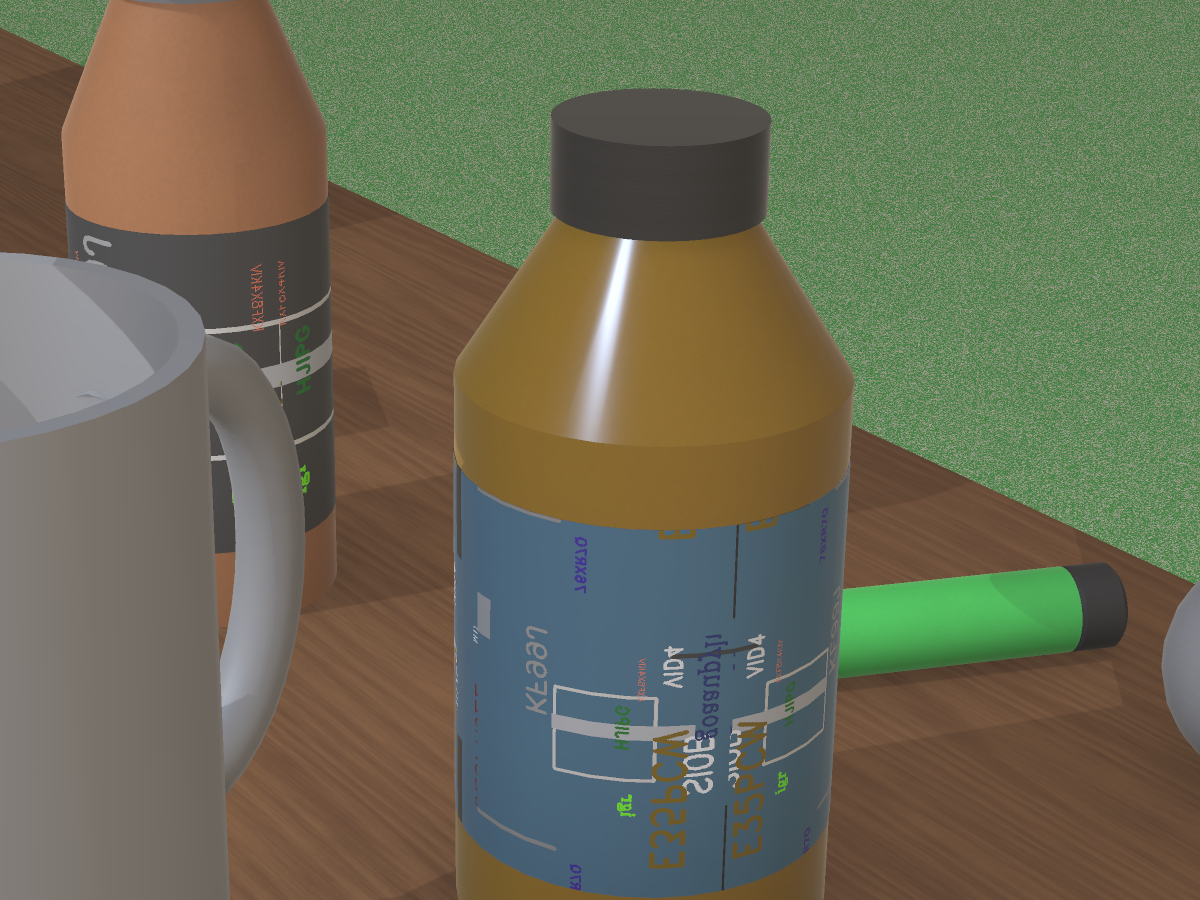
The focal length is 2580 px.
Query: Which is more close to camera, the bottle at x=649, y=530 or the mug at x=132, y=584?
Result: The mug
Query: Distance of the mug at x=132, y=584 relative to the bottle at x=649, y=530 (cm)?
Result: 7.9 centimeters
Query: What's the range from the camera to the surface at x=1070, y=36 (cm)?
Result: 425.5 centimeters
